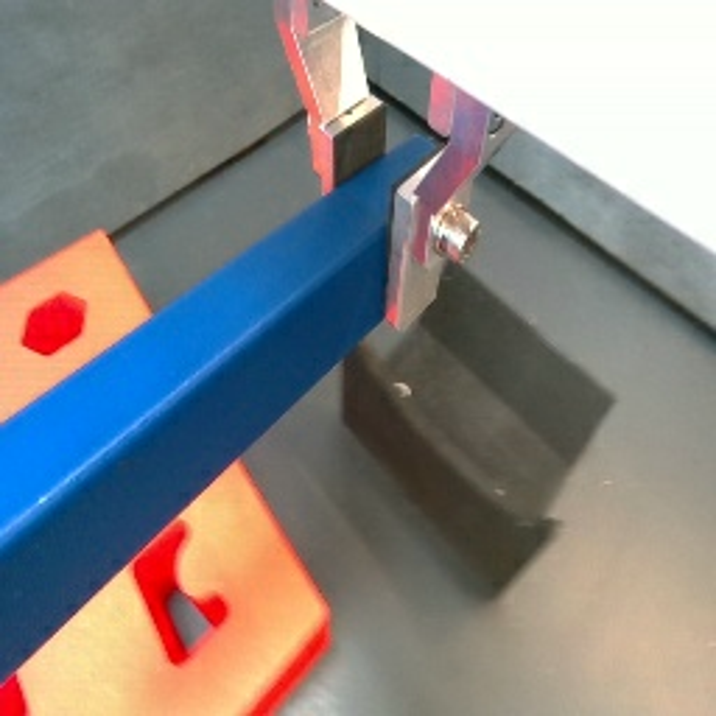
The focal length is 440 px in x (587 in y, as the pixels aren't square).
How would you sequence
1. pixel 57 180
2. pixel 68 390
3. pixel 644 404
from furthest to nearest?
pixel 57 180 > pixel 644 404 > pixel 68 390

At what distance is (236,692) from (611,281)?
0.33 m

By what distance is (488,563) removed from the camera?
22.1 cm

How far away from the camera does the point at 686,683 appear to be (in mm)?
217

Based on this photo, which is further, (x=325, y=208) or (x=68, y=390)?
(x=325, y=208)

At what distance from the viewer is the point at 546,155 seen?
1.190ft

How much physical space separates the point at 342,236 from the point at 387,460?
0.490 feet

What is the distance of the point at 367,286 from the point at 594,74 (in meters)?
0.08

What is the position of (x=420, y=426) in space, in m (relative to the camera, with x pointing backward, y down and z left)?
(-0.213, 0.024, -0.035)

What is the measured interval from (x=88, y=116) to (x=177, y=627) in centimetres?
28.3

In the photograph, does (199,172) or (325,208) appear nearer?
(325,208)

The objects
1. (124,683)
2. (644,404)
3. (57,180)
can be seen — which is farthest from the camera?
(57,180)

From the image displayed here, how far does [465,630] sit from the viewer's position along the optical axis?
22.6 cm

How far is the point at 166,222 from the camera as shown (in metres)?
0.35

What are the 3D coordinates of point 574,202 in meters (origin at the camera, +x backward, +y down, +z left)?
(-0.351, -0.096, -0.182)

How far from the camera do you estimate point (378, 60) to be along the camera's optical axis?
1.443ft

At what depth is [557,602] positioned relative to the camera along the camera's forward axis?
233mm

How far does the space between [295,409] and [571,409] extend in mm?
168

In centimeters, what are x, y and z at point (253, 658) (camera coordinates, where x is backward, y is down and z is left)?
(-17.3, 8.9, 3.8)

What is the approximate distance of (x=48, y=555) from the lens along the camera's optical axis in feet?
0.29

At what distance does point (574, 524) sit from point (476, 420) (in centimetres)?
7.0

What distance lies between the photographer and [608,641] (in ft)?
0.74

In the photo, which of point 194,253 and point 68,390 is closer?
point 68,390
